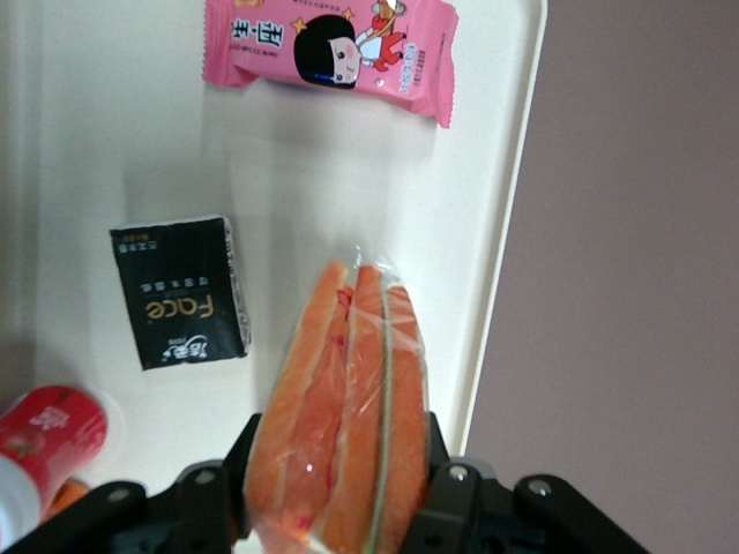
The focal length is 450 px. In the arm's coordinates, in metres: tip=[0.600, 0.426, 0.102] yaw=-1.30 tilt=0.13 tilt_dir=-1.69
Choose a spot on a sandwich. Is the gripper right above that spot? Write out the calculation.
Sandwich: pixel (345, 392)
Going straight down, the gripper lands at: (346, 430)
Gap right in the image ≈ -0.002 m
Gap up in the image ≈ 0.023 m
Image right, in the arm's axes = (cos(yaw), sin(yaw)) = (cos(-1.30), sin(-1.30)) = (0.267, -0.964)
Image up, in the arm's axes = (-sin(yaw), cos(yaw)) = (0.964, 0.267)
Move = gap right × image right + gap up × image up = -0.002 × (0.267, -0.964) + 0.023 × (0.964, 0.267) = (0.022, 0.008) m
Target = tip + move = (0.600, 0.426) + (0.022, 0.008) = (0.622, 0.434) m
Length of the move = √(0.022² + 0.008²) = 0.023 m
Lined up (within 0.02 m)? 0.023 ≥ 0.02, so no
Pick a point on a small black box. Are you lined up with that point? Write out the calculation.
Small black box: pixel (184, 292)
Going straight down, the gripper lands at: (346, 430)
Gap right in the image ≈ -0.075 m
Gap up in the image ≈ 0.035 m
Image right, in the arm's axes = (cos(yaw), sin(yaw)) = (cos(-1.30), sin(-1.30)) = (0.267, -0.964)
Image up, in the arm's axes = (-sin(yaw), cos(yaw)) = (0.964, 0.267)
Move = gap right × image right + gap up × image up = -0.075 × (0.267, -0.964) + 0.035 × (0.964, 0.267) = (0.014, 0.082) m
Target = tip + move = (0.600, 0.426) + (0.014, 0.082) = (0.614, 0.508) m
Length of the move = √(0.014² + 0.082²) = 0.083 m
Lined up (within 0.02 m)? 0.083 ≥ 0.02, so no
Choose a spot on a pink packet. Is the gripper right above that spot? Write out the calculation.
Pink packet: pixel (329, 52)
Going straight down, the gripper lands at: (346, 430)
Gap right in the image ≈ 0.000 m
Gap up in the image ≈ 0.144 m
Image right, in the arm's axes = (cos(yaw), sin(yaw)) = (cos(-1.30), sin(-1.30)) = (0.267, -0.964)
Image up, in the arm's axes = (-sin(yaw), cos(yaw)) = (0.964, 0.267)
Move = gap right × image right + gap up × image up = 0.000 × (0.267, -0.964) + 0.144 × (0.964, 0.267) = (0.139, 0.038) m
Target = tip + move = (0.600, 0.426) + (0.139, 0.038) = (0.739, 0.464) m
Length of the move = √(0.139² + 0.038²) = 0.144 m
Lined up (within 0.02 m)? 0.144 ≥ 0.02, so no
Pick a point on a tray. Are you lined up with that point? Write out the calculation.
Tray: pixel (289, 172)
Going straight down, the gripper lands at: (346, 430)
Gap right in the image ≈ -0.023 m
Gap up in the image ≈ 0.094 m
Image right, in the arm's axes = (cos(yaw), sin(yaw)) = (cos(-1.30), sin(-1.30)) = (0.267, -0.964)
Image up, in the arm's axes = (-sin(yaw), cos(yaw)) = (0.964, 0.267)
Move = gap right × image right + gap up × image up = -0.023 × (0.267, -0.964) + 0.094 × (0.964, 0.267) = (0.084, 0.047) m
Target = tip + move = (0.600, 0.426) + (0.084, 0.047) = (0.684, 0.473) m
Length of the move = √(0.084² + 0.047²) = 0.096 m
Lined up (within 0.02 m)? 0.096 ≥ 0.02, so no
